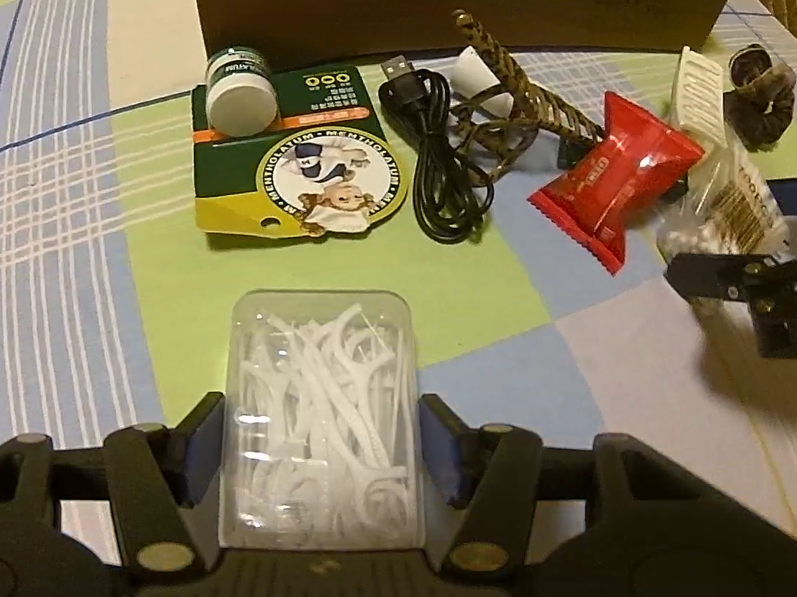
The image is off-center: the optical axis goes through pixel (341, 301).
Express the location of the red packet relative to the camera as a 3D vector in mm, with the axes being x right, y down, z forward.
(129, -48, 187)
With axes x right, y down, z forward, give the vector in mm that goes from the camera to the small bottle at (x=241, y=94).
(-36, -79, 223)
